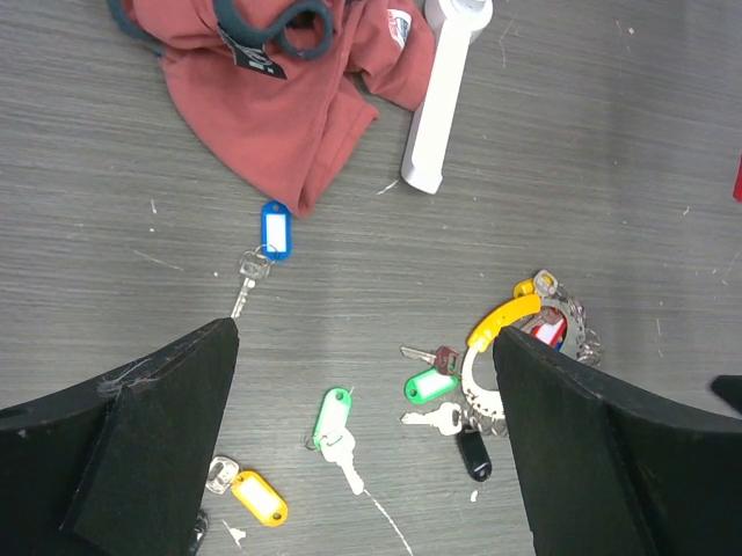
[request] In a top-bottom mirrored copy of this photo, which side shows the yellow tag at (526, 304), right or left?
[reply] Right
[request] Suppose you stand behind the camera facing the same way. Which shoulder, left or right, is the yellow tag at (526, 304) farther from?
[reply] Left
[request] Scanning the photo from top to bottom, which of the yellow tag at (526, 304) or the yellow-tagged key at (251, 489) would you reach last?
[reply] The yellow-tagged key
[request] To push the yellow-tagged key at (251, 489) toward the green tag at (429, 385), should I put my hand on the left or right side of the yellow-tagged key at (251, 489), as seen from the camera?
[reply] Left
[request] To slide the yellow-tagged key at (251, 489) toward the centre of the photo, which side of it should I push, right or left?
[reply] Left
